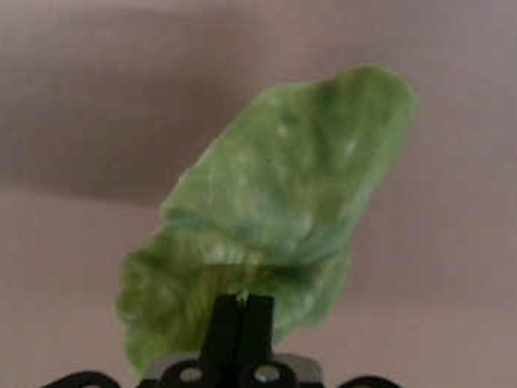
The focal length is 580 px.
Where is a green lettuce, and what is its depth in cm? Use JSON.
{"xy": [263, 214], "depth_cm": 15.7}
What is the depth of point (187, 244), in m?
0.16
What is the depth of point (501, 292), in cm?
36.7
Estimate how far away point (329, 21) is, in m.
0.26
